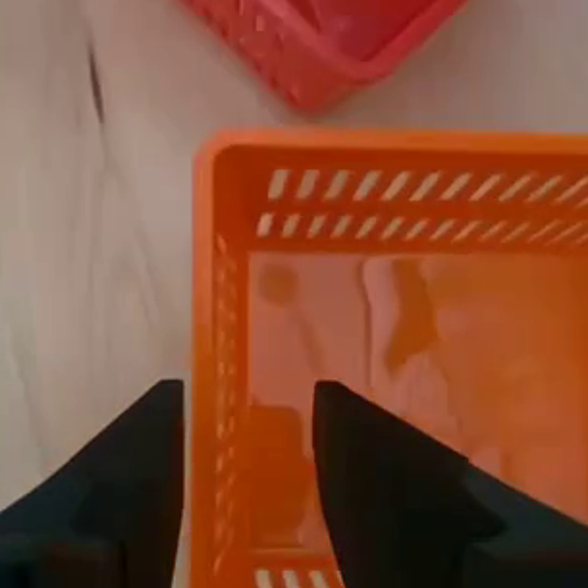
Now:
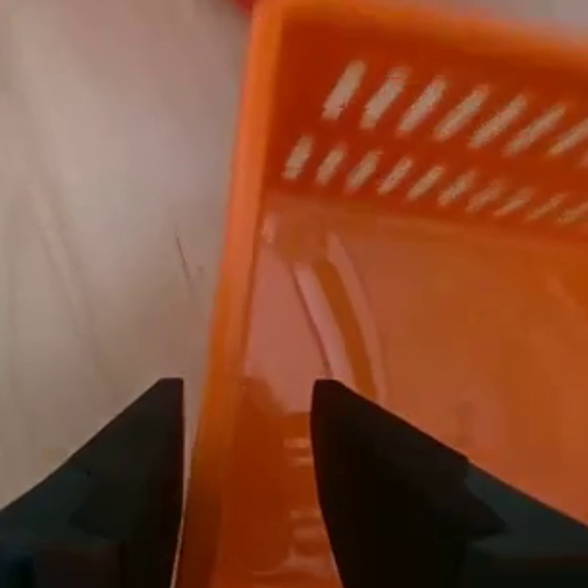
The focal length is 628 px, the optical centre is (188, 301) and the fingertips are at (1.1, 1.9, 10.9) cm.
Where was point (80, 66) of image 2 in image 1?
[169, 152]
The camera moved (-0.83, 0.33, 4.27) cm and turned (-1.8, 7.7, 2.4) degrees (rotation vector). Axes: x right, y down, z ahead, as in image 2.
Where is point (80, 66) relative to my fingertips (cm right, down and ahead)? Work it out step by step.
Match in image 1: (169, 152)
Lens distortion: small
Corrected for the turn = (169, 152) rotated by (1.8, -7.7, -2.4) degrees = (76, 131)
Disparity in y = 131 - 66 = 65 px
Pixels from centre = 131 - 301 = -170 px
Depth = (focal length · move down - pixels from centre · move ahead) / disparity = (628 · 0.33 - (-170) · 4.27) / 65 = (207.24 - (-725.9)) / 65 = 933.14 / 65 = 14.4 cm
Right of the camera = (x - centre x) · depth / focal length = (80 - 188) · 14.4 / 628 = -2.5 cm
Down from the camera = (y - centre y) · depth / focal length = (66 - 301) · 14.4 / 628 = -5.4 cm
Offset = (right, down, depth) - fingertips = (-2.5, -5.4, 14.4) - (1.1, 1.9, 10.9) = (-3.6, -7.3, 3.5) cm
If I closed now, would that point be between the fingertips? no
